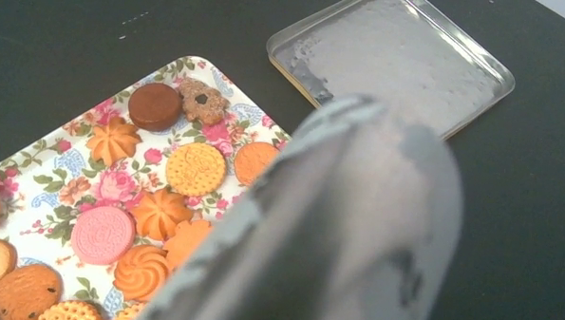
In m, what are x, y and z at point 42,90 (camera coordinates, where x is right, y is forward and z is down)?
(-0.220, 0.369, -0.064)

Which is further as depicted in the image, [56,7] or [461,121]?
[56,7]

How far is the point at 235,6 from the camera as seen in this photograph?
44.2 centimetres

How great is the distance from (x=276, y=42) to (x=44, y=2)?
0.830 feet

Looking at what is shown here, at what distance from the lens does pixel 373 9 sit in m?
0.448

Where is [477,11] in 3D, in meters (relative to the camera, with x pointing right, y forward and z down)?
(0.218, 0.464, -0.166)

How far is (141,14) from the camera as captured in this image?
42.6 cm

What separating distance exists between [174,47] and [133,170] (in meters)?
0.143

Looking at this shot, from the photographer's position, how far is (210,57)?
403mm

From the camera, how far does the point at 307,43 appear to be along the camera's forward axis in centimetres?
41.6

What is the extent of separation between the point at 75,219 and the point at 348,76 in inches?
10.65

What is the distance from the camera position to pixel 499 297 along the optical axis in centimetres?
30.5

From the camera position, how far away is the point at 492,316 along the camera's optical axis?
298 millimetres

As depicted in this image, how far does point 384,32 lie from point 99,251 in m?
0.340

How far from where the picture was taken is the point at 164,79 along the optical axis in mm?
373

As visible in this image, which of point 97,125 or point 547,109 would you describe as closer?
point 97,125

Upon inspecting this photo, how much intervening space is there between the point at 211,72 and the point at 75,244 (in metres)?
0.186

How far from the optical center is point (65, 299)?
11.00 inches

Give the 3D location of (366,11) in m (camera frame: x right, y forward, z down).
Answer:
(0.090, 0.446, -0.160)

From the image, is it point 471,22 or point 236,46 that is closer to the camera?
point 236,46

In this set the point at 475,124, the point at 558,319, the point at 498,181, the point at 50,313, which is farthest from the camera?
the point at 475,124

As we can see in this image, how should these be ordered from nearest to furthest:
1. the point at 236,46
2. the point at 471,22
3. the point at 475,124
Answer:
the point at 475,124
the point at 236,46
the point at 471,22

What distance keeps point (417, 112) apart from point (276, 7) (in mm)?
190
